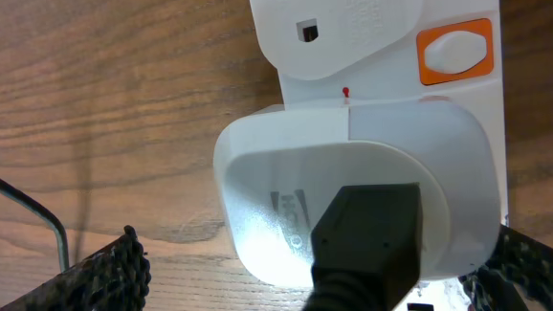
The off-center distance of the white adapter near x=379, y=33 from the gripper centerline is 25 mm to the right.
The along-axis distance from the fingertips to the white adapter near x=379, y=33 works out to 18 mm.
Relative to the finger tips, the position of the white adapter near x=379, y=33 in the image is higher.
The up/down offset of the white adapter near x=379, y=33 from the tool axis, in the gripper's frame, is 61 mm up.
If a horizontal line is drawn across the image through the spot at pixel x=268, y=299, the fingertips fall above it.
